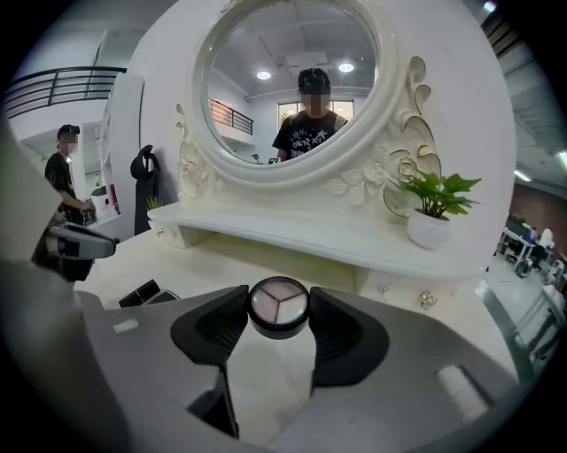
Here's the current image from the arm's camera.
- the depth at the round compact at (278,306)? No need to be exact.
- 3 in
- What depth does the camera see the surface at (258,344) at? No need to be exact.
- 5 in
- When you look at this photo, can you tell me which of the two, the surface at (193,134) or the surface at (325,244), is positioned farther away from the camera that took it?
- the surface at (193,134)
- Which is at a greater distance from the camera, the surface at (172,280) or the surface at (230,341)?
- the surface at (172,280)
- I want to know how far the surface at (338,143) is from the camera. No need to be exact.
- 7 in
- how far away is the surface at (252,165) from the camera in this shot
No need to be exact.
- 10 in
